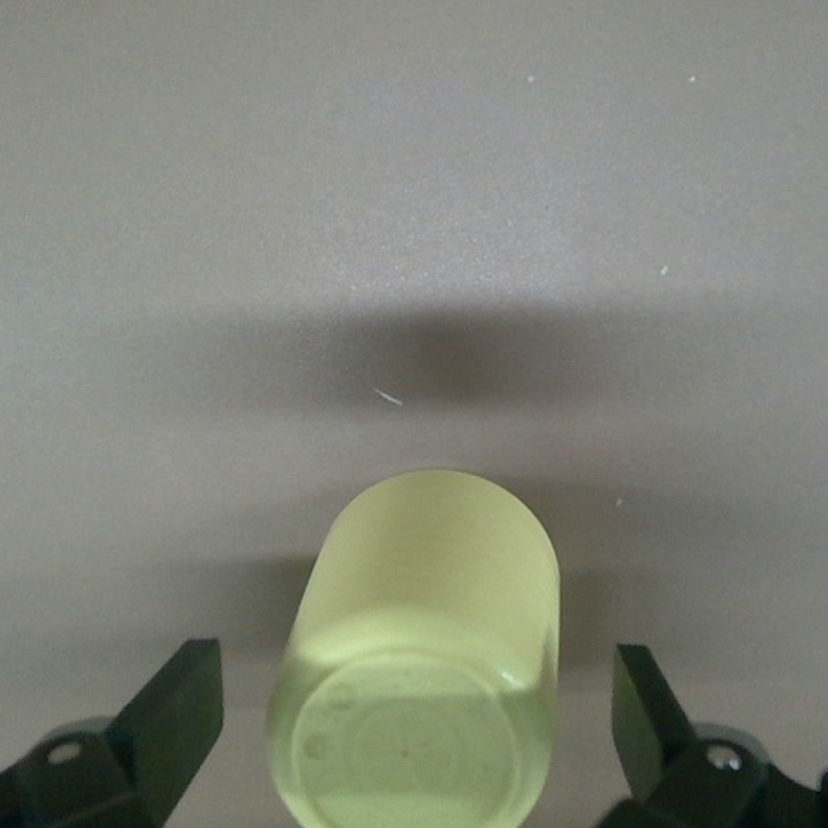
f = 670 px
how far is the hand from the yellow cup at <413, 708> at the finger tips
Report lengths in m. Approx. 0.043 m
